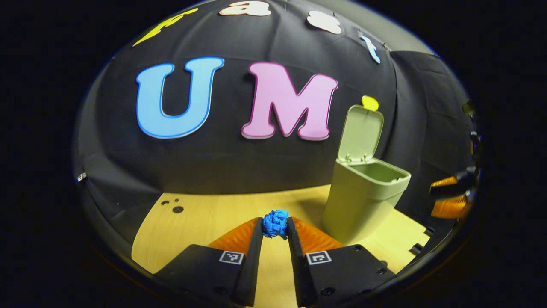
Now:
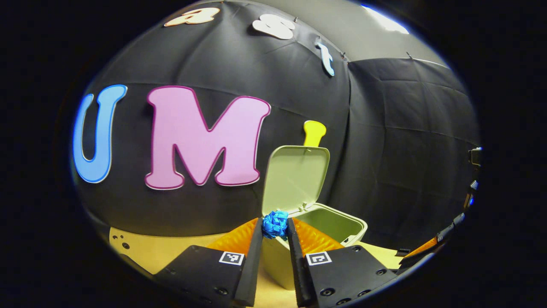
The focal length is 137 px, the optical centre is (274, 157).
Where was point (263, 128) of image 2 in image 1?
[333, 97]
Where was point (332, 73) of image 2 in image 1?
[378, 61]
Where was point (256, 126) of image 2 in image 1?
[328, 96]
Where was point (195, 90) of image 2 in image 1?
[285, 67]
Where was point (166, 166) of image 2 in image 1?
[263, 118]
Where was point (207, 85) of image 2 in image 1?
[292, 64]
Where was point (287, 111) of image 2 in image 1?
[349, 87]
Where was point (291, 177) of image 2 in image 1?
[358, 130]
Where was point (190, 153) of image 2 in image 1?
[282, 109]
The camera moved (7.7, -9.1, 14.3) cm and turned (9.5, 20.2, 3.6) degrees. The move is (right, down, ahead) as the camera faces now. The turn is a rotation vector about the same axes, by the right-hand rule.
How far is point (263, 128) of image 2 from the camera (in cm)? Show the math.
Same point in image 1: (333, 97)
Lens distortion: too large to triangulate
Depth ~ 41.2 cm
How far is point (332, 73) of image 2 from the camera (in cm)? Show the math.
Same point in image 1: (378, 61)
Lens distortion: too large to triangulate
Depth ~ 60.1 cm
